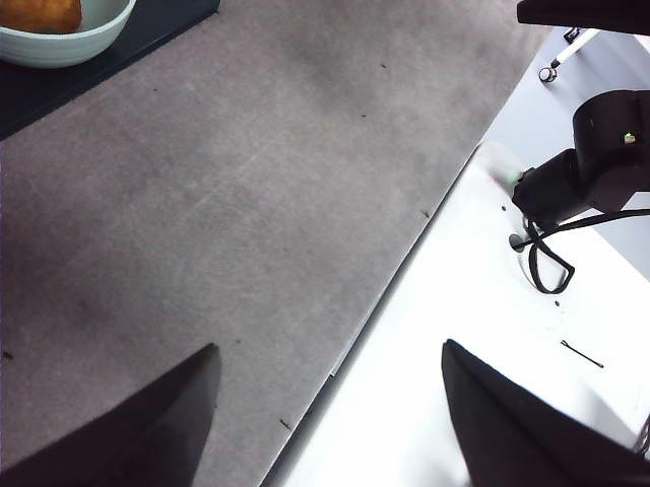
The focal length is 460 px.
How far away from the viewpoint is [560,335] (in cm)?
43.8

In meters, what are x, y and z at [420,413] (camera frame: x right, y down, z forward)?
(0.065, 0.125, 0.340)

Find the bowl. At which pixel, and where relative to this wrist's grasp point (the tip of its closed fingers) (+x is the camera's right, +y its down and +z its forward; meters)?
(76, 41), offset (-0.147, -0.146, 0.141)

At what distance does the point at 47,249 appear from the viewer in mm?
264

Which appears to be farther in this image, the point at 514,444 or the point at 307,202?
the point at 307,202

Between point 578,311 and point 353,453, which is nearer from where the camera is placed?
point 353,453

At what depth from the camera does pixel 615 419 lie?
433mm

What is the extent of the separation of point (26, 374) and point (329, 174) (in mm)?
245

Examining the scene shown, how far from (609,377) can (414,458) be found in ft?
0.808

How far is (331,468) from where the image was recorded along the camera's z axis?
29.6 cm

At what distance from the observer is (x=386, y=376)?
0.338m

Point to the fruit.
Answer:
(41,12)

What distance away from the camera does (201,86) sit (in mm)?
352

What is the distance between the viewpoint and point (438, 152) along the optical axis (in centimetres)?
45.3

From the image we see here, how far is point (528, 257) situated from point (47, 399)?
0.408 meters

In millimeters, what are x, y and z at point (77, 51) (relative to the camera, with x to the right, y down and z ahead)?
(-152, -115, 276)

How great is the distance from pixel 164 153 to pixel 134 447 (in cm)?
27.1

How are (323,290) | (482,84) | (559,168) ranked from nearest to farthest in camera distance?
(323,290) < (559,168) < (482,84)

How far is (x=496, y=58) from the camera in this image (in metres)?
0.564
